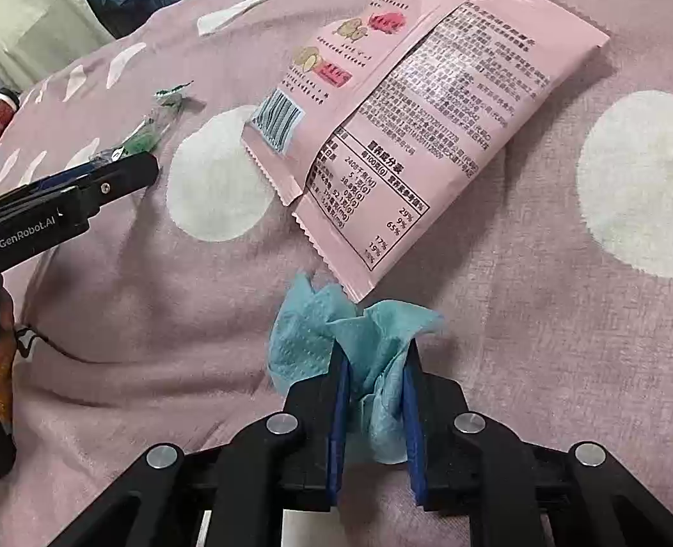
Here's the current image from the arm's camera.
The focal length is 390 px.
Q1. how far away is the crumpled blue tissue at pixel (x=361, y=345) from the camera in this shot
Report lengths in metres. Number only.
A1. 0.111

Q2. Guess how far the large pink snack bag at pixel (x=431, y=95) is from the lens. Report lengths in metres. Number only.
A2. 0.118

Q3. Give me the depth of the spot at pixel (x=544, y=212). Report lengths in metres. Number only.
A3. 0.111

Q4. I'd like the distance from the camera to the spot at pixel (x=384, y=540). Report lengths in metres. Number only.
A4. 0.086

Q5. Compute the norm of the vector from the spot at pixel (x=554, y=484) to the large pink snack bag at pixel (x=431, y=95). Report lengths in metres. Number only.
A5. 0.117

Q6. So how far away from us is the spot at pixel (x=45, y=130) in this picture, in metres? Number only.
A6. 0.439

